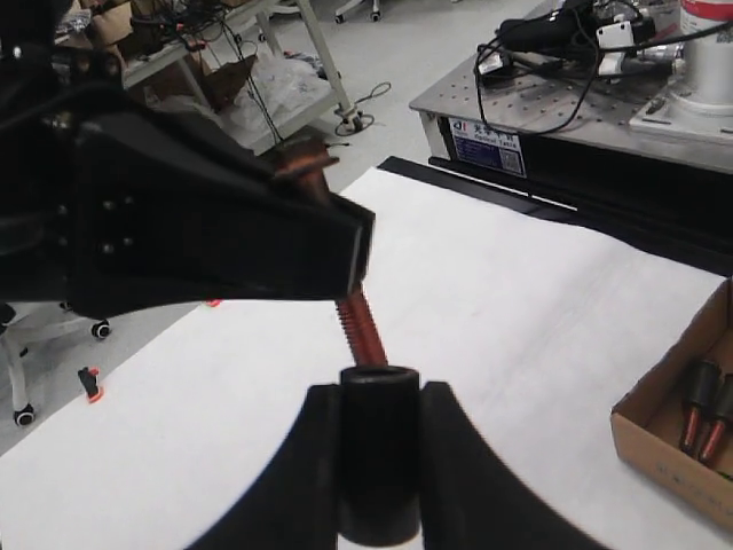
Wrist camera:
Estimate the distance that separates the black sleeve at (378, 480) and pixel (367, 49). In cm, please.
Answer: It's about 342.9 cm.
Please report the distance between the lens and the black sleeve at (378, 480). In cm, please.
Answer: It's roughly 10.4 cm from the lens.
Please compute the straight-line distance between pixel (195, 314) and pixel (402, 397). In cm, please.
Answer: Straight line: 62.0 cm.
Is pixel (367, 49) more than 700 cm from where the picture was taken? (Y/N)
Answer: N.
Hey, which is nearer the camera, pixel (375, 464) or pixel (294, 407)?
Answer: Pixel (375, 464).
Pixel (315, 42): how much farther than pixel (195, 314) in cm?
Answer: Looks like 169.3 cm.
Next: pixel (212, 97) or pixel (402, 397), which is closer to the camera?
Answer: pixel (402, 397)
